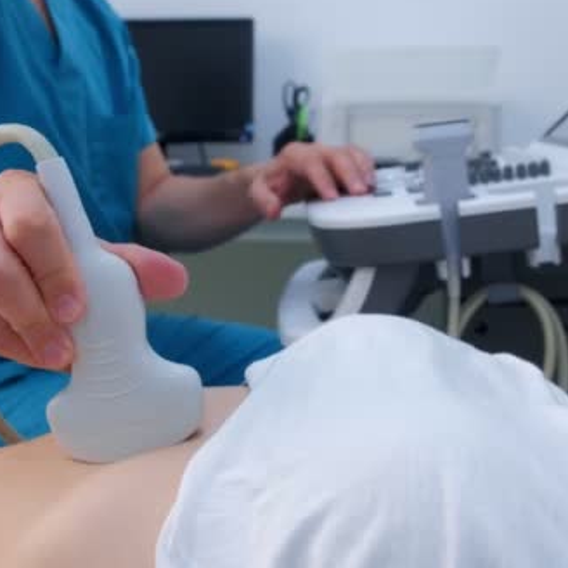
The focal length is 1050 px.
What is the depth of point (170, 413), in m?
0.923
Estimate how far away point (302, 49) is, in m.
2.470
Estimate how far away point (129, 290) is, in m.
0.866
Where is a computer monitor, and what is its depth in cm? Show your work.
Position in the image: (198, 77)
Opposite edges: (165, 19), (232, 141)
Size in the image = √((232 - 165)² + (141 - 19)²) = 139 px
Actual size ≈ 31.8 cm
Distance = focal length × actual size / size in the image = 1050 × 31.8 / 139 = 240.2 cm
